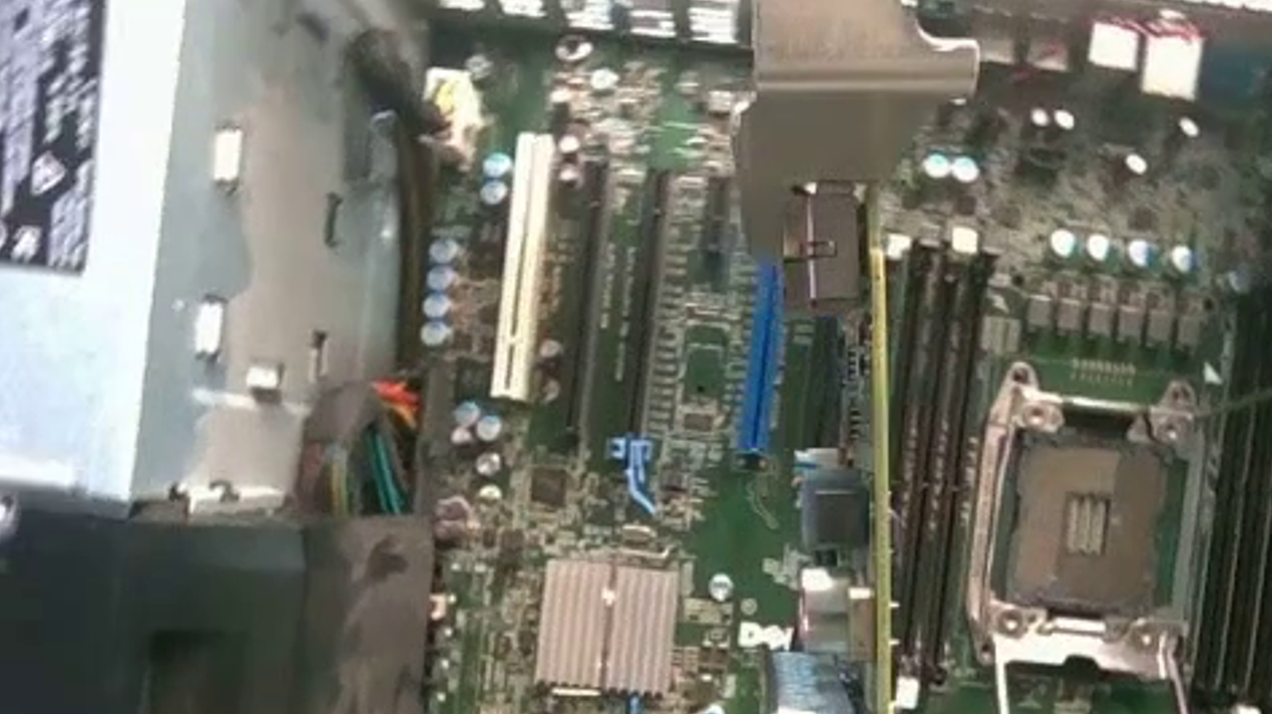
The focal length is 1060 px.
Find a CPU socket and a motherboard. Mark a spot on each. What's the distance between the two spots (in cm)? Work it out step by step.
CPU socket: at (1090, 484), depth ≈ 35.9 cm
Motherboard: at (1128, 264), depth ≈ 35.5 cm
Difference in the image plane ≈ 7.5 cm
Depth difference = 35.9 - 35.5 = 0.4 cm
Straight-line distance = √(difference in the image plane² + depth difference²) = √(7.5² + 0.4²) = 7.5 cm
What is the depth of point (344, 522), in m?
0.26
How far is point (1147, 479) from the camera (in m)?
0.36
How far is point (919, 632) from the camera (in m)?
0.36
